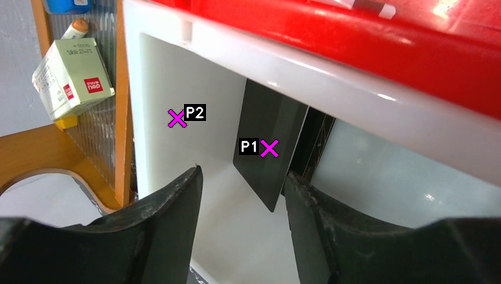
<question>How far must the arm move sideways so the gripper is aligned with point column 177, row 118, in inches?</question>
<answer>left by 1.2 inches</answer>
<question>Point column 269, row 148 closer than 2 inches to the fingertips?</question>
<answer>yes</answer>
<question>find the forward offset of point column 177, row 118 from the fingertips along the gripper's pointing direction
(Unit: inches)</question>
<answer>roughly 0.3 inches</answer>
